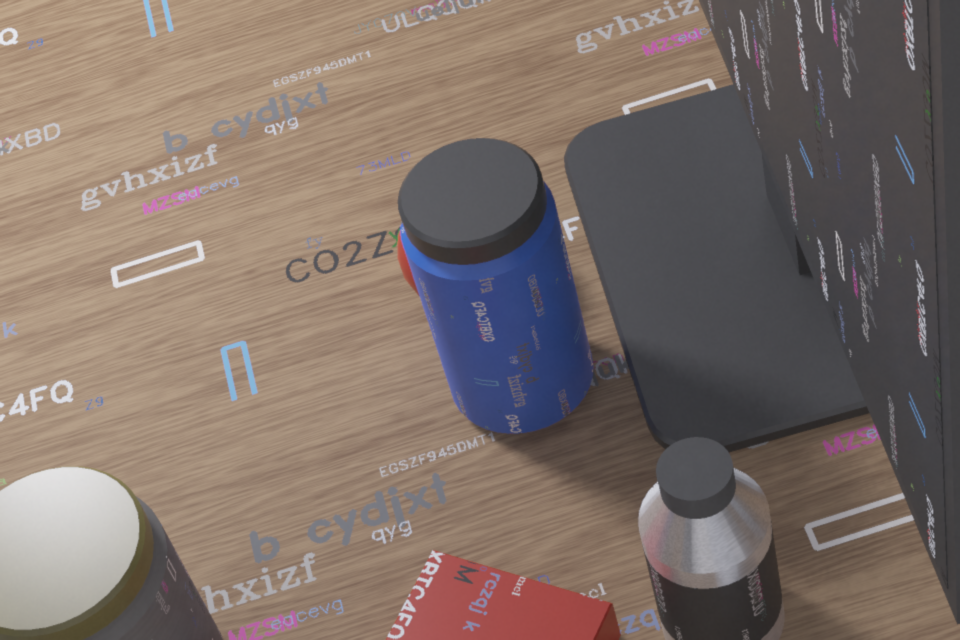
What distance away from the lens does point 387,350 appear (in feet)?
3.41

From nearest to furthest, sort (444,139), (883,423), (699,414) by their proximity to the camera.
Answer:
(883,423) → (699,414) → (444,139)

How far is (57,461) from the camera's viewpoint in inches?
40.75

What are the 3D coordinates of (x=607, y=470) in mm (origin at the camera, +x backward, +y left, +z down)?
(-970, -58, 69)

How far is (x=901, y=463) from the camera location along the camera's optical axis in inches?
31.64

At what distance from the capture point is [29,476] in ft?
2.88

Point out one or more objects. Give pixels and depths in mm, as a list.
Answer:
- jar [496, 284]: 904 mm

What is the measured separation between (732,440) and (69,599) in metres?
0.31

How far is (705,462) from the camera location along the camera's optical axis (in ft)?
2.71

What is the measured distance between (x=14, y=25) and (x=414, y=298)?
0.35 meters

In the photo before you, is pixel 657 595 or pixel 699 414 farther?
pixel 699 414

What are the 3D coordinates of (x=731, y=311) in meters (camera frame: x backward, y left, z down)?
(-1.002, -0.119, -0.004)

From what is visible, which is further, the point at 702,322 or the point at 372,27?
the point at 372,27

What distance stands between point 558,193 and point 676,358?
135 mm

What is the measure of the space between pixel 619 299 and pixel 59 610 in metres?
0.32

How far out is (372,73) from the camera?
45.97 inches

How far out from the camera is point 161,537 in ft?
2.85

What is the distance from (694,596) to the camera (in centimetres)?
84.9
